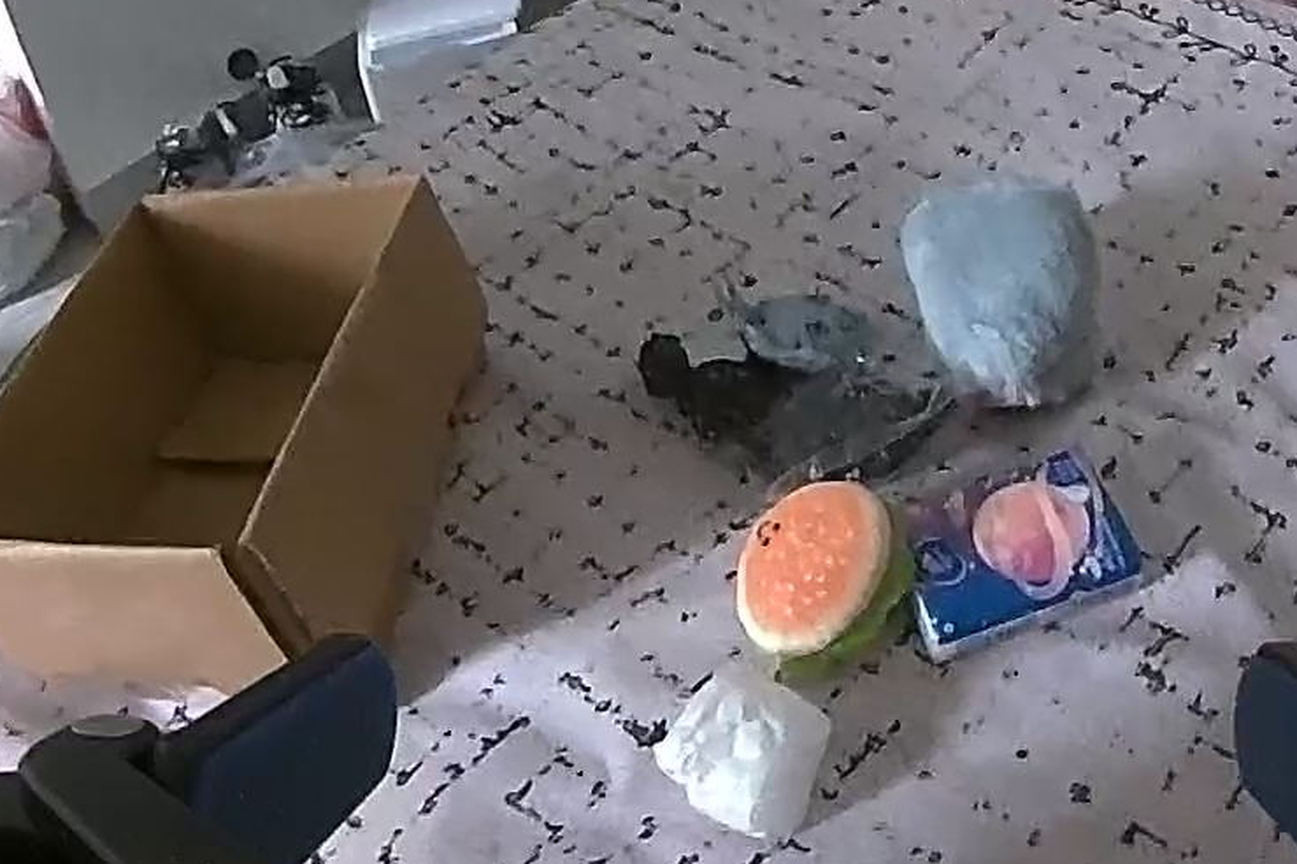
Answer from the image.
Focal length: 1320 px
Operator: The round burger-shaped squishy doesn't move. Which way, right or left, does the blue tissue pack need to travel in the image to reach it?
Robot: Left
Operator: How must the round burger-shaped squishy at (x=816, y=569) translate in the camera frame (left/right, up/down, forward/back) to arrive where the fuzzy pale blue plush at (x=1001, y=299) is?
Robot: Right by 6.6 cm, then up by 8.5 cm, then forward by 6.4 cm
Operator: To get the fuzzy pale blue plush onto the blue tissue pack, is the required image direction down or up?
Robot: Down
